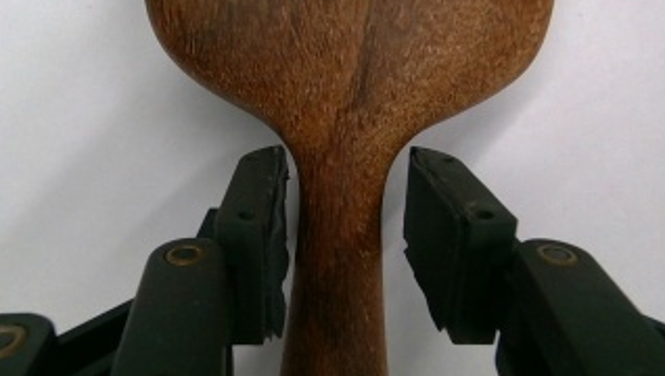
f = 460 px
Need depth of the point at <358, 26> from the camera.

2.9in.

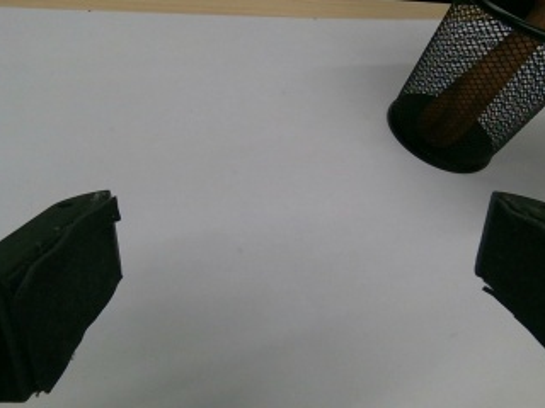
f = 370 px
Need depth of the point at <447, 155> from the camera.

9.9in.

